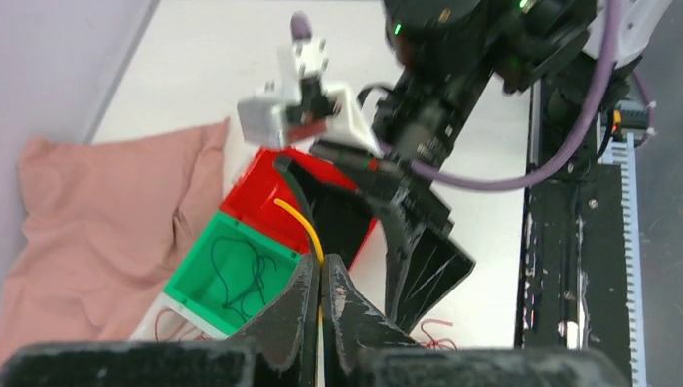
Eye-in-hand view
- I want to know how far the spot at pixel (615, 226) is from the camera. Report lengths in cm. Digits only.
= 54.4
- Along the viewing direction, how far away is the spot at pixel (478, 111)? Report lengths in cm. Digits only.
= 64.6
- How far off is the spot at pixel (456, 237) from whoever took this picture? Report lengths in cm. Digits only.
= 57.0
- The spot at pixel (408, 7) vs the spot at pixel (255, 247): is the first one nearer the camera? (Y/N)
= Y
